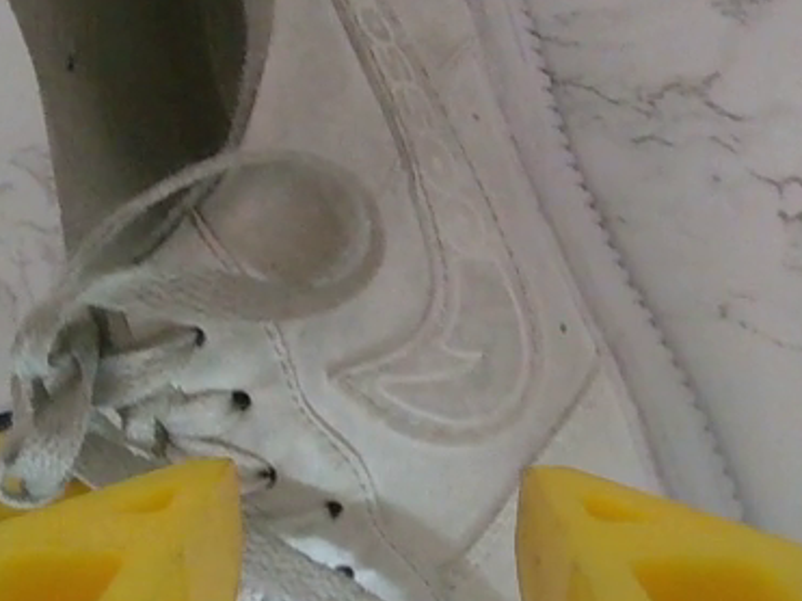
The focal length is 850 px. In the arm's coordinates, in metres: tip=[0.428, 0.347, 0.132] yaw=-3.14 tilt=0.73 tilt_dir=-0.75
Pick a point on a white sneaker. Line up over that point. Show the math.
White sneaker: pixel (372, 305)
Where the gripper would land: (616, 385)
Error right in the image ≈ -0.027 m
Error up in the image ≈ 0.017 m
Image right, in the arm's axes = (cos(yaw), sin(yaw)) = (cos(-3.14), sin(-3.14)) = (-1.000, -0.002)
Image up, in the arm's axes = (-sin(yaw), cos(yaw)) = (0.002, -1.000)
Move = error right × image right + error up × image up = -0.027 × (-1.000, -0.002) + 0.017 × (0.002, -1.000) = (0.027, -0.017) m
New position = tip + move = (0.428, 0.347) + (0.027, -0.017) = (0.455, 0.330) m
Distance to move = √(0.027² + (-0.017)²) = 0.032 m
Lined up before moving (within 0.02 m)? 0.032 ≥ 0.02, so no
